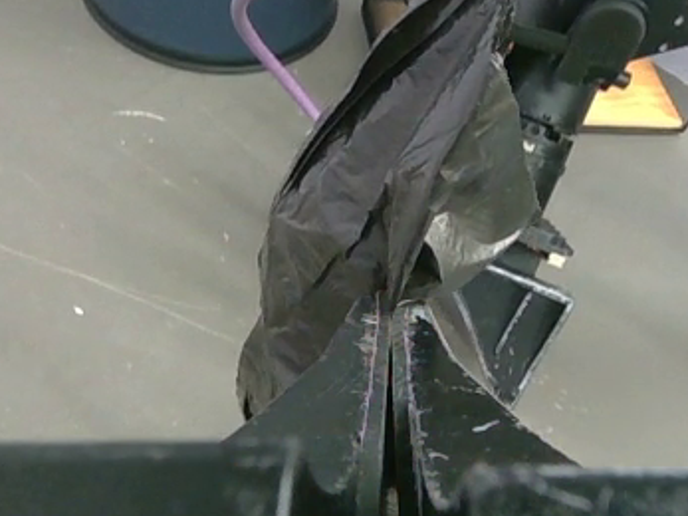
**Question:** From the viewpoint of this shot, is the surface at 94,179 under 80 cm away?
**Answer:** yes

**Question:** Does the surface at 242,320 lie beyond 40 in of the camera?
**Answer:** no

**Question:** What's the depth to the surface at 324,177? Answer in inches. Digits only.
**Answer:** 5.3

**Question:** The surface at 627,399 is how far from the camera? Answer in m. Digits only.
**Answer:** 0.551

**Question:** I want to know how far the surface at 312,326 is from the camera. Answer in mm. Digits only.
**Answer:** 148

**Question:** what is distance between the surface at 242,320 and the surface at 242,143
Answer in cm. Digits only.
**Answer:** 16.0

